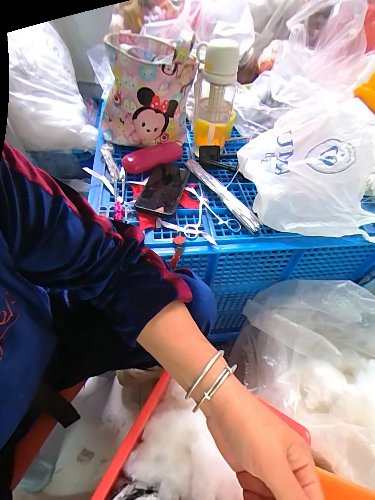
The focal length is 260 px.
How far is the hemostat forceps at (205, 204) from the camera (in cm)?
52.7
